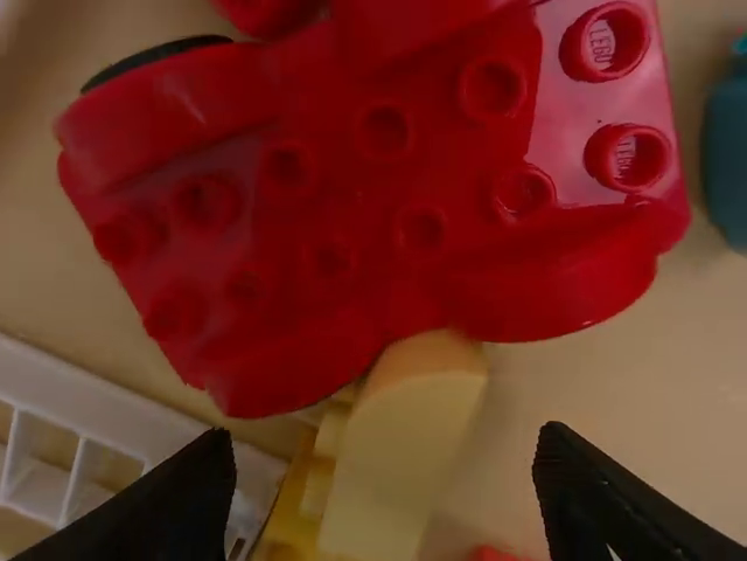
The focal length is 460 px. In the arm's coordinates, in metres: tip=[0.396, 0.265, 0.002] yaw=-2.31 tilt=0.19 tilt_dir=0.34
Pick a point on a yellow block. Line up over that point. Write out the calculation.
Yellow block: at (397, 466)
Spot straight below the gripper: (385, 450)
Error right in the picture ~ 0.004 m
Error up in the picture ~ 0.005 m, ignoring height (the point only appears below the landing spot because of the viewpoint)
Picture right, in the arm's axes = (cos(yaw), sin(yaw)) = (cos(-2.31), sin(-2.31)) = (-0.674, -0.739)
Picture up, in the arm's axes = (-sin(yaw), cos(yaw)) = (0.739, -0.674)
Move = error right * picture right + error up * picture up = 0.004 * (-0.674, -0.739) + 0.005 * (0.739, -0.674) = (0.001, -0.006) m
Goal = tip + move = (0.396, 0.265) + (0.001, -0.006) = (0.397, 0.259) m
Length of the move = sqrt(0.001**2 + (-0.006)**2) = 0.006 m
Lined up to begin with (within 0.02 m)? 0.006 < 0.02, so yes
